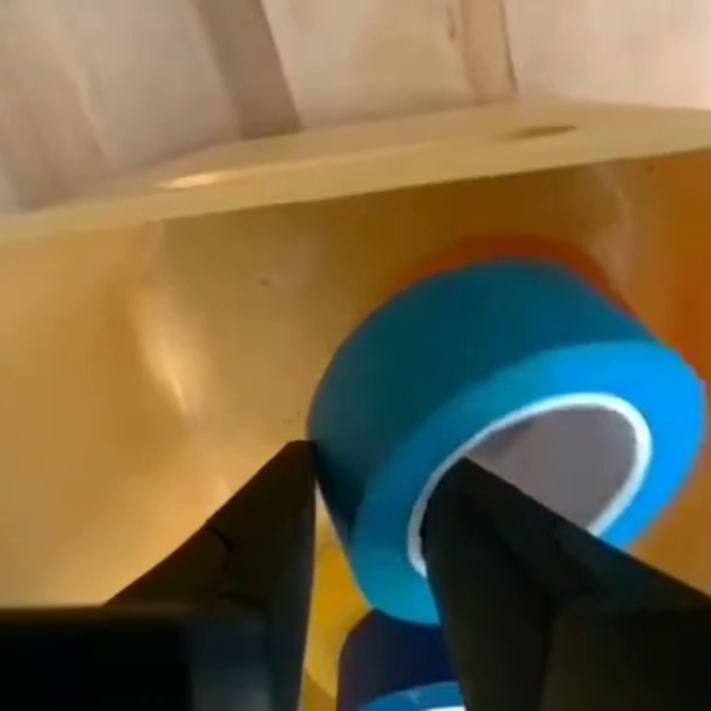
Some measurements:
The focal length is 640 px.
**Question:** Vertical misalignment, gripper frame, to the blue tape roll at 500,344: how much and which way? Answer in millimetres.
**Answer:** up 28

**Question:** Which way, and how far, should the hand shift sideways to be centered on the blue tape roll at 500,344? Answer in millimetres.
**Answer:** right 14

